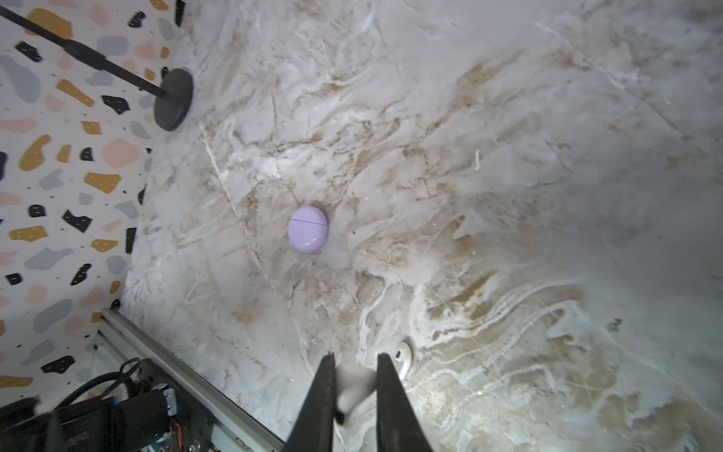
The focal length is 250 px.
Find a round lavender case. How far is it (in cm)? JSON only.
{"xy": [307, 223], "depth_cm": 28.1}
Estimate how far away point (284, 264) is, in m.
0.32
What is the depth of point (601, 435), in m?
0.17
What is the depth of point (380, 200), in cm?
26.5
